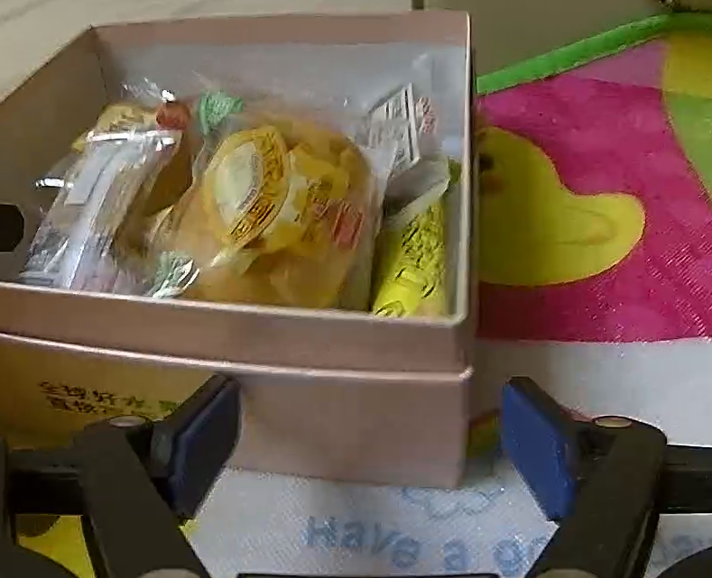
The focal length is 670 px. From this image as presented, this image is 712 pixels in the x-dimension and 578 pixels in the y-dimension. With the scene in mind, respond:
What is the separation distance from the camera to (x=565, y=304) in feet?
0.778

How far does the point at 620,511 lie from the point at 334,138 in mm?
168

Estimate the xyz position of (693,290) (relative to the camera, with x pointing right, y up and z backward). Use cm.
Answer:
(12.9, -0.3, -23.4)

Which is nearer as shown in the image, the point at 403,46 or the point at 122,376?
the point at 122,376

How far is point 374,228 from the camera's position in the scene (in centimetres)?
21.2

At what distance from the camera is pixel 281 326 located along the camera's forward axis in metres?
0.152

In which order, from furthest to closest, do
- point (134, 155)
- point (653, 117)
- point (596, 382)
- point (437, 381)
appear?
1. point (653, 117)
2. point (134, 155)
3. point (596, 382)
4. point (437, 381)

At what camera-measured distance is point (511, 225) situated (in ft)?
0.897

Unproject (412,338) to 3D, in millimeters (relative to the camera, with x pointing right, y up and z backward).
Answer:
(13, -11, -149)

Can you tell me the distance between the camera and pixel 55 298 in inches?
6.26

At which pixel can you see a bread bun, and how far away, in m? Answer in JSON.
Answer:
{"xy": [268, 207], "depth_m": 0.187}

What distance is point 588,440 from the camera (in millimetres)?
93

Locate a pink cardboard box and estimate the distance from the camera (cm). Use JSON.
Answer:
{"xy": [268, 333], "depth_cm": 15.4}

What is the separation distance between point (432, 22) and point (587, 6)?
116 mm

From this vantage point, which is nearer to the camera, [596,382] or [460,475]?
[460,475]

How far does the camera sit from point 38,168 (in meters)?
0.262

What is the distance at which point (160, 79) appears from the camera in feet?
1.013

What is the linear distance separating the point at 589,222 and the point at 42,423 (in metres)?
0.223

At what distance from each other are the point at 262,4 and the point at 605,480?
712 millimetres
